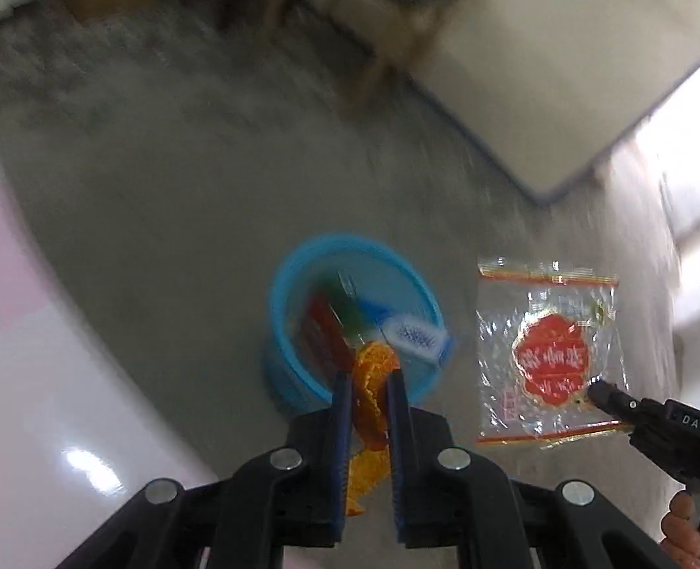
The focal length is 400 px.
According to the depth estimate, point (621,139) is 99.5cm from the camera.
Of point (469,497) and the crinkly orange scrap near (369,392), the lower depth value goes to point (469,497).
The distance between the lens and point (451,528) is 6.5cm.
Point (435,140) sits 116.2cm from the camera.
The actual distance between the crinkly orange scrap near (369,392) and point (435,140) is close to 117.2cm.
